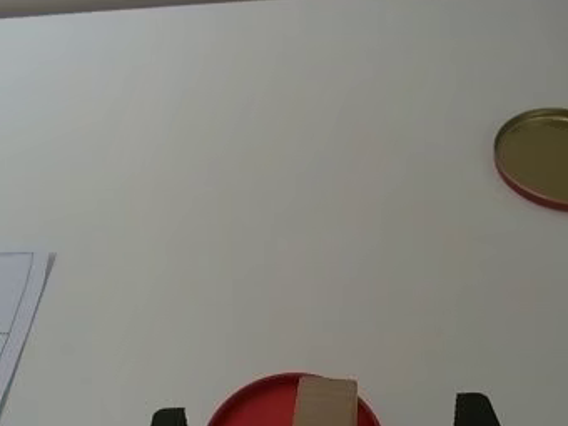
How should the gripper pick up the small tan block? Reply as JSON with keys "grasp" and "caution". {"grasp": "close the jaws on two opposite sides of the block", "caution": "avoid catching or tipping the round item under it"}
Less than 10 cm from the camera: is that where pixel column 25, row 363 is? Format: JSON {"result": false}
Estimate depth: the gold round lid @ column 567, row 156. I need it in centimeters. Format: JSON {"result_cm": 32}
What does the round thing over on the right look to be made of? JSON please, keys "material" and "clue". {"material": "metal, likely thin sheet", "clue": "shiny gold-toned inner surface with a raised rim"}
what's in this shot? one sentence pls A white tabletop with a gold-coloured round lid at the right, printed paper at the left edge, and a tan block on a red round object at the bottom between two dark gripper tips.
